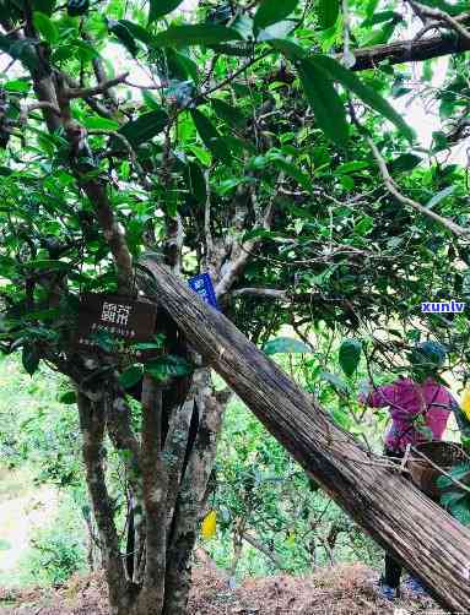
Between the thin branch seen at (96, 88) and the brown wooden sign, which is at greater depth?
the brown wooden sign
Can u tell how long the brown wooden sign is
about 0.3 m
Q: distance between the thin branch seen at (96, 88) and the brown wooden sign seen at (114, 320)?
about 1.0 m
